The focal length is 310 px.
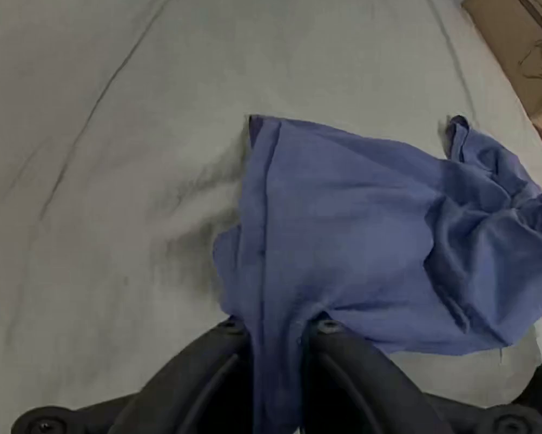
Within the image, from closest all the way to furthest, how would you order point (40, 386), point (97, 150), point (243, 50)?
point (40, 386)
point (97, 150)
point (243, 50)

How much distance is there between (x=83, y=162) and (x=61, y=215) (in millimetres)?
41

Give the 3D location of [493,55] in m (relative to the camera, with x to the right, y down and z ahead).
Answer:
(0.698, -0.485, 0.702)

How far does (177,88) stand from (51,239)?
0.155 meters

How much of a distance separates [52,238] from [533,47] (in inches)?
44.83

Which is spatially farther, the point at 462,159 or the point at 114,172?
the point at 462,159

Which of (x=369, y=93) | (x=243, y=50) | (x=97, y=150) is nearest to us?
(x=97, y=150)

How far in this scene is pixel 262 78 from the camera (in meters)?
0.274

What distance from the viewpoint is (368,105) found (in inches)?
12.65

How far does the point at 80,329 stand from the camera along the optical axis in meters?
0.156

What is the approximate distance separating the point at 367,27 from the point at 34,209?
485 millimetres

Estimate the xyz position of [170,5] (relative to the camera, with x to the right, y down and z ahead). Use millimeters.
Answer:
(-111, -225, 266)

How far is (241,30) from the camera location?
290 mm

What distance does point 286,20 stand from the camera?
1.070 feet

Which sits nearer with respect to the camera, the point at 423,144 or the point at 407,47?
the point at 423,144

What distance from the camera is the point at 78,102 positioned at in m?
0.198

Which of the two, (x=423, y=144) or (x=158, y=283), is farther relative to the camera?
(x=423, y=144)

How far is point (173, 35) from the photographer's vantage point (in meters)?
0.253

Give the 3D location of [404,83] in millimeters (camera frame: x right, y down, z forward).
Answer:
(189, -185, 377)

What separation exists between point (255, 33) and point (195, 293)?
27.1cm

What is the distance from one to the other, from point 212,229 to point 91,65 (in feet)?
0.577

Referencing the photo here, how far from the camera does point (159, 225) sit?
196 millimetres

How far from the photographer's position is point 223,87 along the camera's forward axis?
0.830 feet
